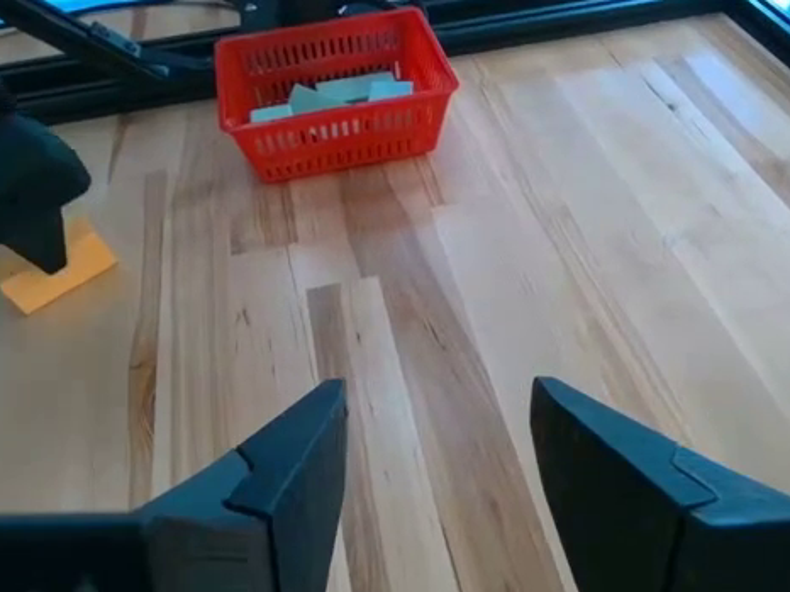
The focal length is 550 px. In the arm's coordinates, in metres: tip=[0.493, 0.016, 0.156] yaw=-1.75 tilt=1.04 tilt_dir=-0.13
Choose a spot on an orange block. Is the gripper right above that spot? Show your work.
Orange block: at (31, 287)
Spot straight below the gripper: (447, 586)
Offset right in the image ≈ -0.235 m
Offset up in the image ≈ 0.155 m
Image right, in the arm's axes = (cos(yaw), sin(yaw)) = (cos(-1.75), sin(-1.75)) = (-0.178, -0.984)
Image up, in the arm's axes = (-sin(yaw), cos(yaw)) = (0.984, -0.178)
Move = offset right × image right + offset up × image up = -0.235 × (-0.178, -0.984) + 0.155 × (0.984, -0.178) = (0.194, 0.204) m
New position = tip + move = (0.493, 0.016) + (0.194, 0.204) = (0.687, 0.220) m
Length of the move = √(0.194² + 0.204²) = 0.282 m
Lined up (within 0.02 m)? 0.282 ≥ 0.02, so no
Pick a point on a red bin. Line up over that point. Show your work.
Red bin: at (370, 133)
Spot straight below the gripper: (447, 586)
Offset right in the image ≈ -0.037 m
Offset up in the image ≈ 0.267 m
Image right, in the arm's axes = (cos(yaw), sin(yaw)) = (cos(-1.75), sin(-1.75)) = (-0.178, -0.984)
Image up, in the arm's axes = (-sin(yaw), cos(yaw)) = (0.984, -0.178)
Move = offset right × image right + offset up × image up = -0.037 × (-0.178, -0.984) + 0.267 × (0.984, -0.178) = (0.269, -0.011) m
New position = tip + move = (0.493, 0.016) + (0.269, -0.011) = (0.762, 0.005) m
Length of the move = √(0.269² + (-0.011)²) = 0.269 m
Lined up already (within 0.02 m)? 0.269 ≥ 0.02, so no
